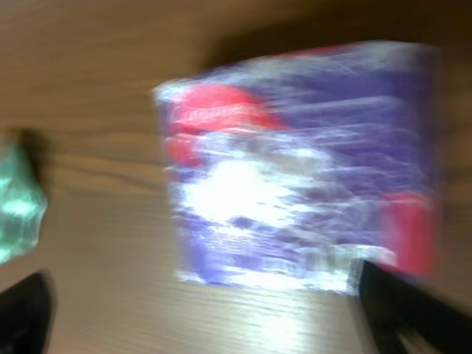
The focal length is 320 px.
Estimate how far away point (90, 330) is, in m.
0.327
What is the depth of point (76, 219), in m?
0.302
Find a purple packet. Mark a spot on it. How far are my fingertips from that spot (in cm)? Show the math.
Where the fingertips would meet: at (194, 293), depth ≈ 9.5 cm
Purple packet: at (299, 128), depth ≈ 14.3 cm
Ahead = object depth − fingertip depth = 14.3 − 9.5 = 4.8 cm
Right of the fingertips ≈ 4.7 cm
Down from the fingertips ≈ -5.6 cm
Straight-line distance = √(ahead² + right² + down²) = √(4.8² + 4.7² + (-5.6)²) = 8.7 cm
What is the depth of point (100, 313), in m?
0.316
